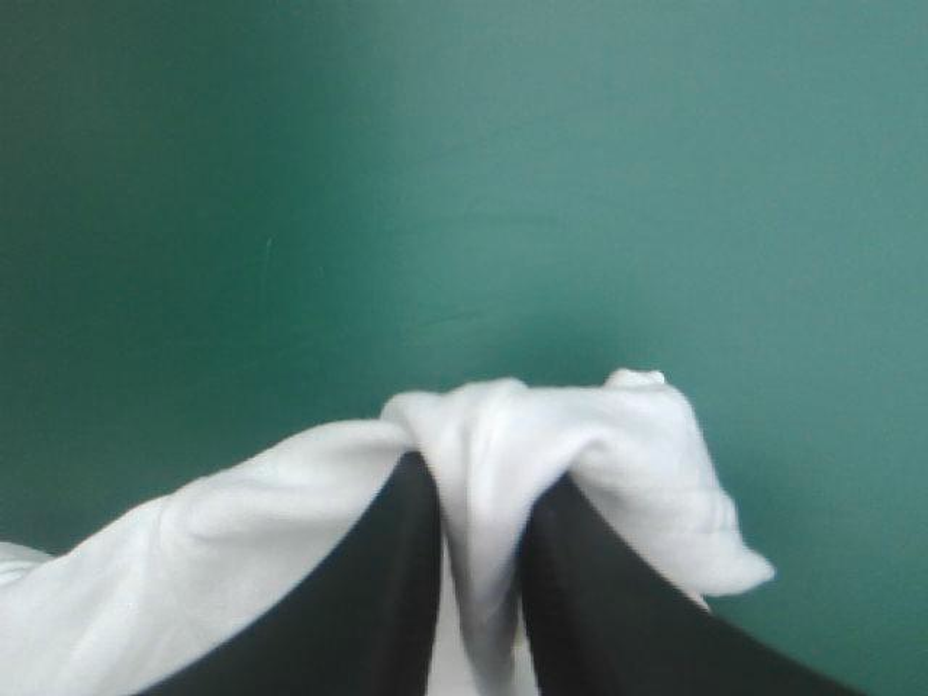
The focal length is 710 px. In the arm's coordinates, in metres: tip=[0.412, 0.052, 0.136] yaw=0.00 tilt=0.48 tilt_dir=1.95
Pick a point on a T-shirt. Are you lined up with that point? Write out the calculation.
T-shirt: at (508, 437)
Spot straight below the gripper: (470, 502)
Gap right in the image ≈ 0.008 m
Gap up in the image ≈ 0.012 m
Image right, in the arm's axes = (cos(yaw), sin(yaw)) = (cos(0.00), sin(0.00)) = (1.000, 0.000)
Image up, in the arm's axes = (-sin(yaw), cos(yaw)) = (0.000, 1.000)
Move = gap right × image right + gap up × image up = 0.008 × (1.000, 0.000) + 0.012 × (0.000, 1.000) = (0.008, 0.012) m
Goal = tip + move = (0.412, 0.052) + (0.008, 0.012) = (0.420, 0.064) m
Distance to move = √(0.008² + 0.012²) = 0.014 m
Lined up (within 0.02 m)? 0.014 < 0.02, so yes
